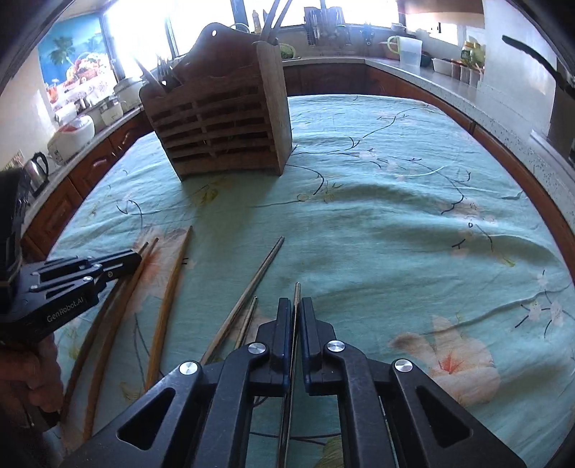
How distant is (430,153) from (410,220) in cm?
12.9

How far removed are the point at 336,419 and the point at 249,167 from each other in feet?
0.706

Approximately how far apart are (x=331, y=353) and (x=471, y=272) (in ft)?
0.386

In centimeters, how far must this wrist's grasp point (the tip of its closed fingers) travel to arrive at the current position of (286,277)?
1.9

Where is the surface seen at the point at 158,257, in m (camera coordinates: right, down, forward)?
(-0.110, 0.010, 0.159)

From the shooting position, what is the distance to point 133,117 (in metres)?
0.921

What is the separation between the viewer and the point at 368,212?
159 millimetres

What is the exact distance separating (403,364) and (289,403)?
0.061 metres

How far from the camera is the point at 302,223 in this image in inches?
6.33

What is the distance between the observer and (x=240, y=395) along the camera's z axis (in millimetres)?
52

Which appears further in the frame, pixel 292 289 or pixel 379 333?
pixel 292 289

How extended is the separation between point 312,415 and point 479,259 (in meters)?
0.149

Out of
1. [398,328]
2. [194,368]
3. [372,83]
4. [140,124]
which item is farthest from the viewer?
[140,124]

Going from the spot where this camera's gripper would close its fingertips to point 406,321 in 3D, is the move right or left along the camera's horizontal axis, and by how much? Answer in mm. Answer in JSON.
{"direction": "right", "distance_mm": 63}

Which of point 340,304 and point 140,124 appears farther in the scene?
point 140,124

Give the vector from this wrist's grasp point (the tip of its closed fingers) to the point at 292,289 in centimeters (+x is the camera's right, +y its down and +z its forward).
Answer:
(-0.1, -1.1, 0.1)

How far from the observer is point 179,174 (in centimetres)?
22.6

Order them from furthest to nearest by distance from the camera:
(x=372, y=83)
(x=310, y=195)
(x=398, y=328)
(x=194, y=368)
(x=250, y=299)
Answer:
(x=372, y=83)
(x=310, y=195)
(x=250, y=299)
(x=398, y=328)
(x=194, y=368)

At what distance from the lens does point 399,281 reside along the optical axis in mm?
122

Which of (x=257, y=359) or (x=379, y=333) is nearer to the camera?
(x=257, y=359)

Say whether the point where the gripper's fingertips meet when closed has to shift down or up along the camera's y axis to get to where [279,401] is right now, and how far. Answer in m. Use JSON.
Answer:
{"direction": "down", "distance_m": 0.041}

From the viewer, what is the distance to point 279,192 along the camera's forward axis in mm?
186

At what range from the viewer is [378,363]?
0.068 m

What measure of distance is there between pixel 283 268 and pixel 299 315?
0.039 m

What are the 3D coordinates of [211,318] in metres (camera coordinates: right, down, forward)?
(-0.049, 0.044, 0.124)

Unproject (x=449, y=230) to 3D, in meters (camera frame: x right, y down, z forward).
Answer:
(0.120, -0.012, 0.136)

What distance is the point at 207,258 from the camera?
152 millimetres
